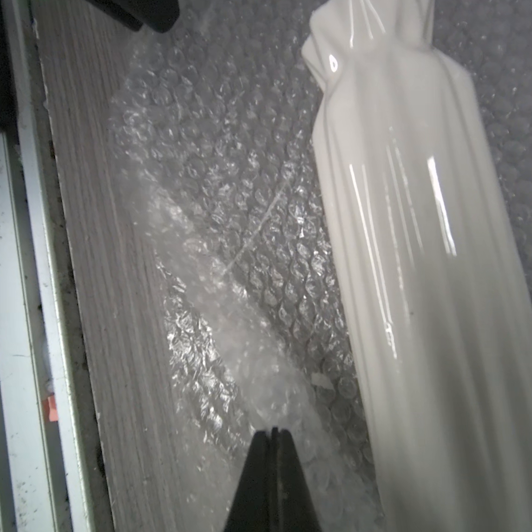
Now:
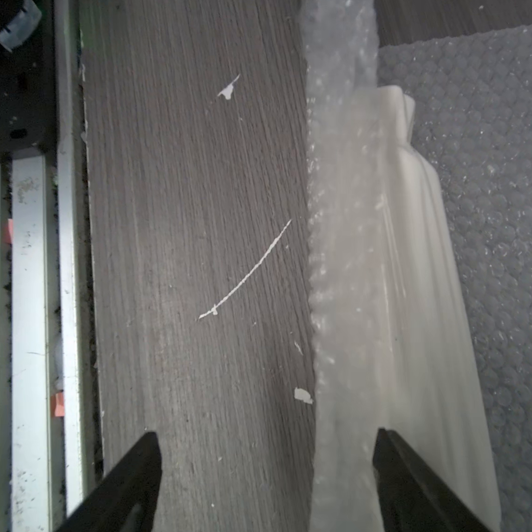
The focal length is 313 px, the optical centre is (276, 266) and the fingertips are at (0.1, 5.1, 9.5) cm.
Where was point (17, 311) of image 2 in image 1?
out of view
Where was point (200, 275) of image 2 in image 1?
[192, 251]
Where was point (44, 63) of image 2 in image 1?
out of view
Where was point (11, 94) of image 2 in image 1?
out of view
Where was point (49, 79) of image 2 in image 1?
out of view
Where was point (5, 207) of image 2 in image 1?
out of view
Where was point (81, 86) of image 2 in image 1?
[36, 45]
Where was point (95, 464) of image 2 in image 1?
[98, 469]
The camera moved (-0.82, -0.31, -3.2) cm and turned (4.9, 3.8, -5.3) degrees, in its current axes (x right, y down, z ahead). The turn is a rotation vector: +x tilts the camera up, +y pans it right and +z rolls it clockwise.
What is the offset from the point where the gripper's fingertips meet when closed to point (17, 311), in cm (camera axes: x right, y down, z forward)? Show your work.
Same point in image 1: out of view, so can't triangulate
Estimated depth ≈ 19.0 cm
Right of the camera ≈ -15.8 cm
Down from the camera ≈ 2.6 cm
Offset = (right, down, depth) - fingertips = (-15.8, 2.6, 19.0) - (0.1, 5.1, 9.5) = (-15.9, -2.5, 9.5) cm
Between the fingers? no
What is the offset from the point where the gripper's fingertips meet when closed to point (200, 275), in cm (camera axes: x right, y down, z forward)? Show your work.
Same point in image 1: (192, 251)
Lens distortion: small
Without the rotation = (192, 251) rotated by (-4.9, -3.8, 5.3) degrees = (170, 269)
Parallax in x = 170 - 200 = -30 px
Pixels from centre = 170 - 276 = -106 px
Depth = (focal length × move right - pixels from centre × move ahead) / parallax = (313 × (-0.82) - (-106) × (-3.2)) / (-30) = (-256.66 - 339.2) / (-30) = -595.86 / (-30) = 19.9 cm
Right of the camera = (x - centre x) × depth / focal length = (200 - 276) × 19.9 / 313 = -4.8 cm
Down from the camera = (y - centre y) × depth / focal length = (275 - 266) × 19.9 / 313 = 0.6 cm
Offset = (right, down, depth) - fingertips = (-4.8, 0.6, 19.9) - (0.1, 5.1, 9.5) = (-4.9, -4.5, 10.4) cm
Between the fingers? no
